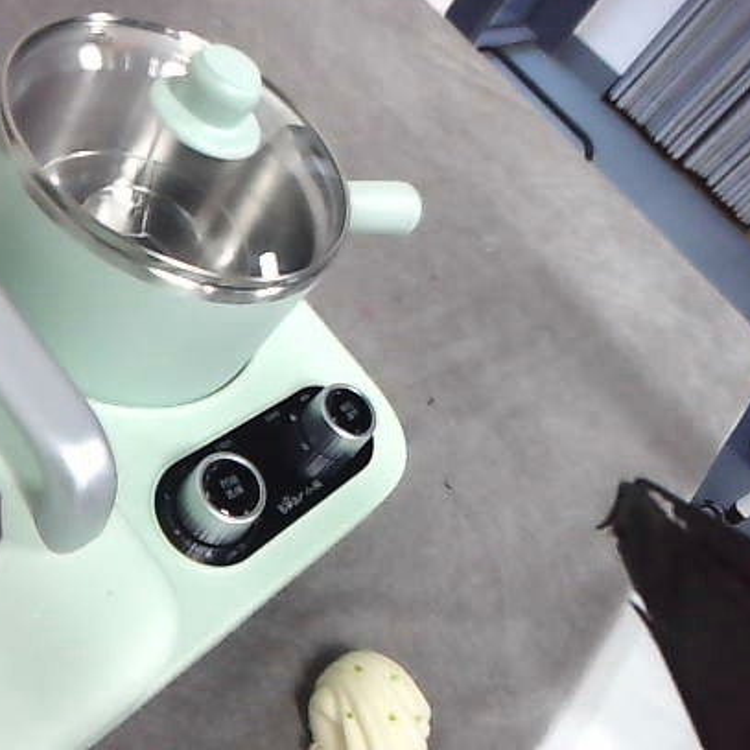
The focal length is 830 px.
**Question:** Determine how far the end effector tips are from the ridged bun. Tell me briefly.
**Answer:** 288 millimetres away.

